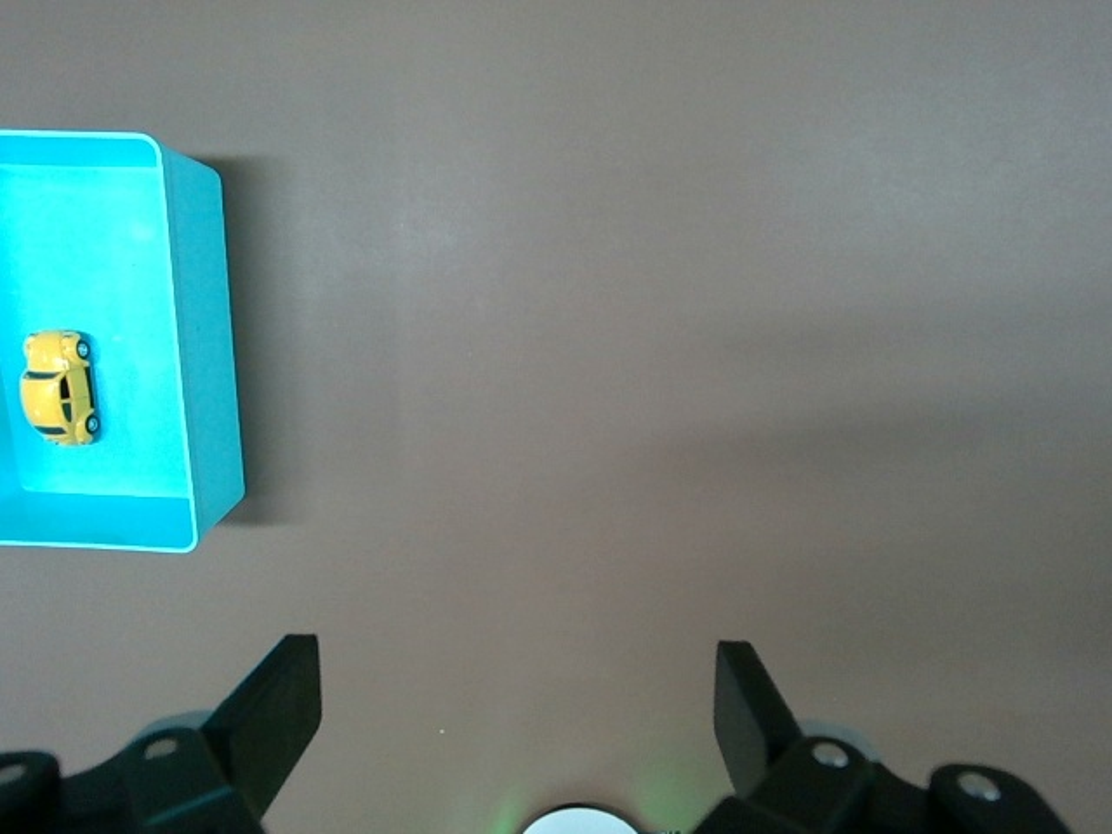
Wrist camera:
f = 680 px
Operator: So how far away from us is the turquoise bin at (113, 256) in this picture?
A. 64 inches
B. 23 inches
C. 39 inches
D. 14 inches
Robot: B. 23 inches
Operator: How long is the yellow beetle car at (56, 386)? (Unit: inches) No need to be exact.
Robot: 4 inches.
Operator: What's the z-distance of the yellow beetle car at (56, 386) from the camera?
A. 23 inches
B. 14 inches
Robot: A. 23 inches
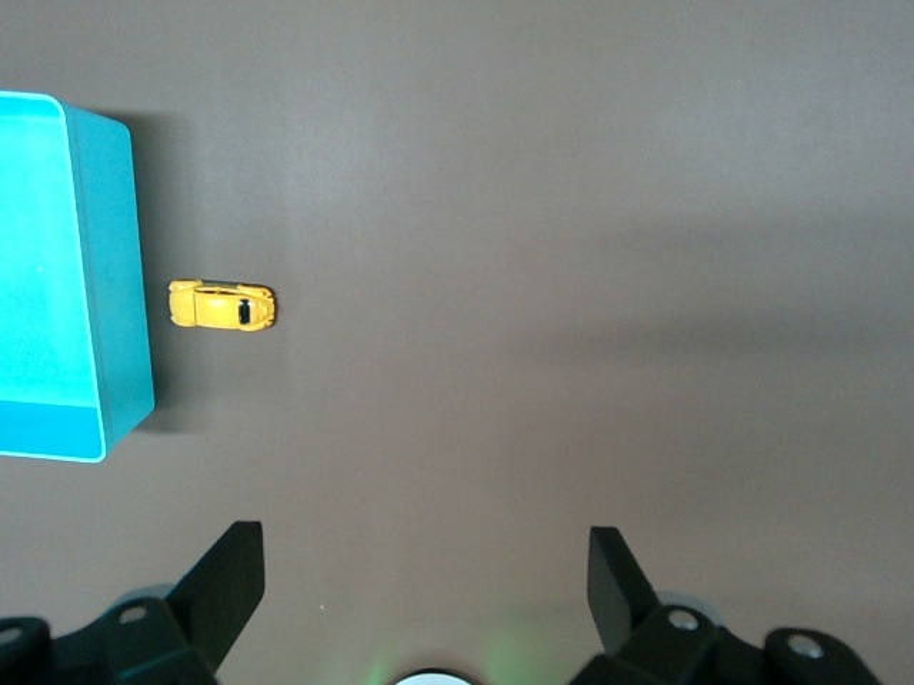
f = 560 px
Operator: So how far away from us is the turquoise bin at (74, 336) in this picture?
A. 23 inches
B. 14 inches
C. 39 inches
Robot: A. 23 inches
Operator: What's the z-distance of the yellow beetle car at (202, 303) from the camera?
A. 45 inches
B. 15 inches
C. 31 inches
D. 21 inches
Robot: D. 21 inches
